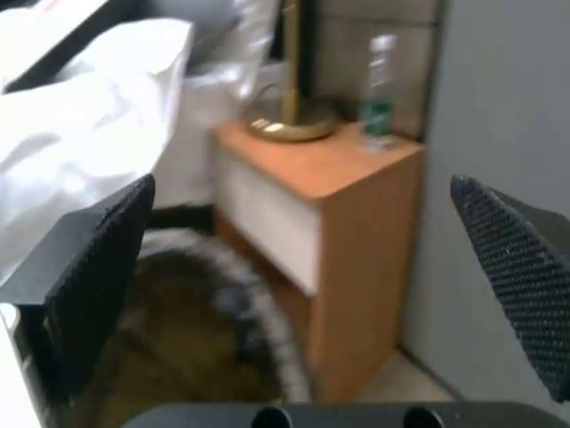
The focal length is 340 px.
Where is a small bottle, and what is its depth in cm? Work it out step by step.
Pixel: (379, 93)
Opposite edges: (364, 91), (393, 93)
Span in the image = sqrt((393 - 364)^2 + (93 - 91)^2) = 29 px
Real span: about 5.5 cm
Depth = focal length * real span / span in the image = 340 * 5.5 / 29 = 64.5 cm
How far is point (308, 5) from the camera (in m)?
0.887
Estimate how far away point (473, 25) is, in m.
0.562
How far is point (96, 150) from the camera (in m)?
0.587
